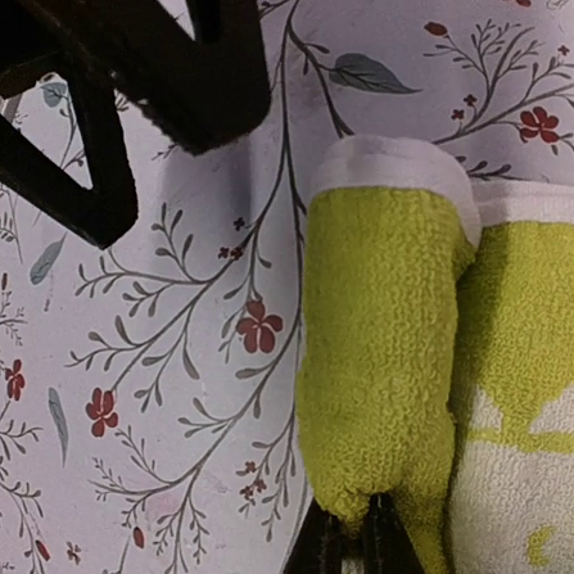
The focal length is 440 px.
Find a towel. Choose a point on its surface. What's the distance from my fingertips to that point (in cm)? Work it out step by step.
Where the fingertips would meet: pixel (352, 508), depth: about 9.3 cm
Towel: pixel (392, 239), depth: about 8.0 cm
Forward = object depth - fingertip depth = 8.0 - 9.3 = -1.3 cm
Right of the fingertips: about 0.7 cm
Down from the fingertips: about -6.1 cm
Total distance = sqrt(forward^2 + right^2 + down^2) = sqrt((-1.3)^2 + 0.7^2 + (-6.1)^2) = 6.3 cm
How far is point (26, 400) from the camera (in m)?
0.152
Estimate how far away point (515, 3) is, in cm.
12.5
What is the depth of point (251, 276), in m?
0.132
